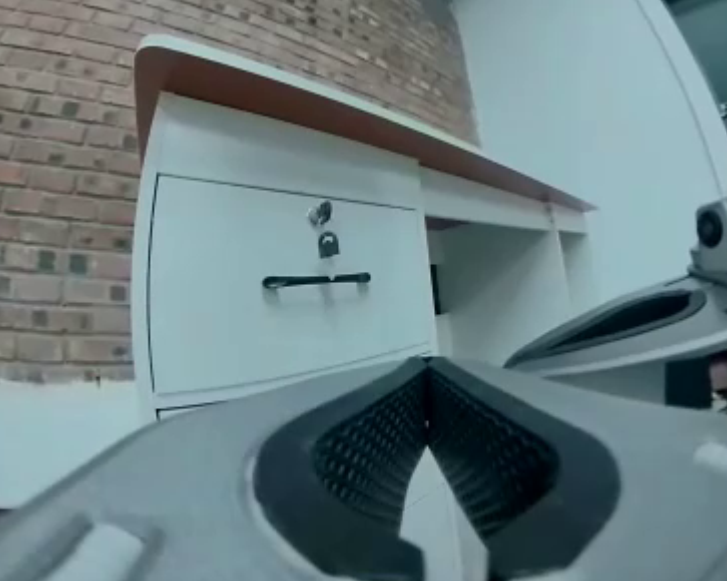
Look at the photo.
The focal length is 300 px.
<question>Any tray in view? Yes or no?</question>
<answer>No</answer>
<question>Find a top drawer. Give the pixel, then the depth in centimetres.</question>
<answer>291,281, 27.5 cm</answer>
